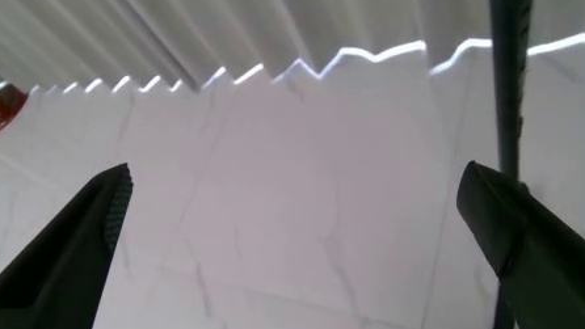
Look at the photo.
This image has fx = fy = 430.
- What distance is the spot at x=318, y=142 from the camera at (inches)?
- Roughly 53.0 inches.
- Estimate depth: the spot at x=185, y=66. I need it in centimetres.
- Around 162.5 centimetres.
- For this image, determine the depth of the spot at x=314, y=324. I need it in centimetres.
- 104.0 centimetres from the camera.
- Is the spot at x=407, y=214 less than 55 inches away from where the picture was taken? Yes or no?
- yes
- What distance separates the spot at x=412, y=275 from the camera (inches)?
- 40.3 inches.
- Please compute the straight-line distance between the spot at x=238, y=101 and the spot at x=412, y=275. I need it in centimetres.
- roughly 90.5 centimetres
